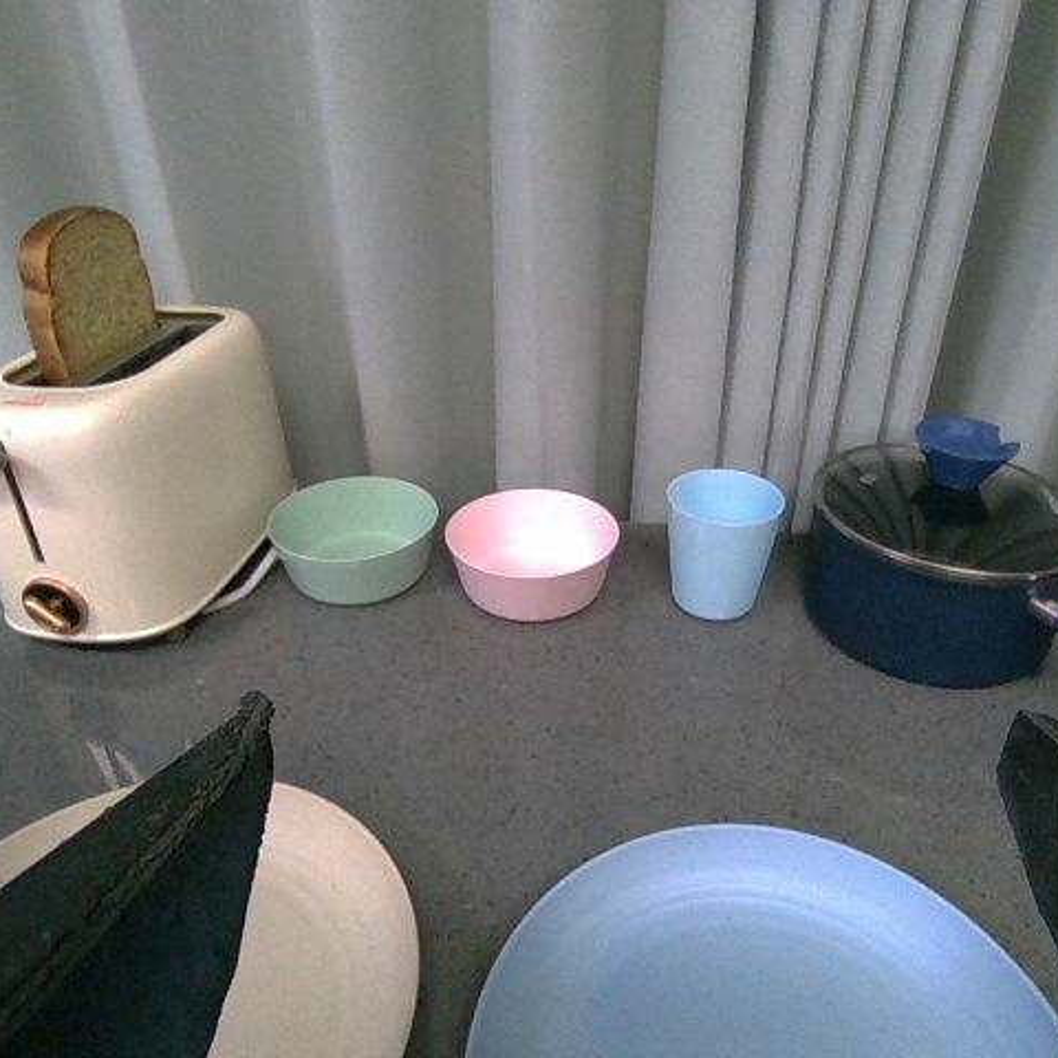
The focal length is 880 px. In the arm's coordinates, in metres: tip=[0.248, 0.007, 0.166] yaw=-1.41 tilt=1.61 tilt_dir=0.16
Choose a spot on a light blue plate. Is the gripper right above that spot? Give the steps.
Light blue plate: pixel (730, 942)
Spot straight below the gripper: below the image
Error right in the image ≈ 0.058 m
Error up in the image ≈ 0.171 m
Image right, in the arm's axes = (cos(yaw), sin(yaw)) = (cos(-1.41), sin(-1.41)) = (0.160, -0.987)
Image up, in the arm's axes = (-sin(yaw), cos(yaw)) = (0.987, 0.160)
Move = error right × image right + error up × image up = 0.058 × (0.160, -0.987) + 0.171 × (0.987, 0.160) = (0.178, -0.030) m
Goal = tip + move = (0.248, 0.007) + (0.178, -0.030) = (0.426, -0.023) m
Distance to move = √(0.178² + (-0.030)²) = 0.181 m
Lined up (within 0.02 m)? 0.181 ≥ 0.02, so no
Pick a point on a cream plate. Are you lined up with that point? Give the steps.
Cream plate: pixel (329, 953)
Spot straight below the gripper: below the image
Error right in the image ≈ -0.109 m
Error up in the image ≈ 0.159 m
Image right, in the arm's axes = (cos(yaw), sin(yaw)) = (cos(-1.41), sin(-1.41)) = (0.160, -0.987)
Image up, in the arm's axes = (-sin(yaw), cos(yaw)) = (0.987, 0.160)
Move = error right × image right + error up × image up = -0.109 × (0.160, -0.987) + 0.159 × (0.987, 0.160) = (0.139, 0.133) m
Goal = tip + move = (0.248, 0.007) + (0.139, 0.133) = (0.387, 0.140) m
Distance to move = √(0.139² + 0.133²) = 0.192 m
Lined up (within 0.02 m)? 0.192 ≥ 0.02, so no
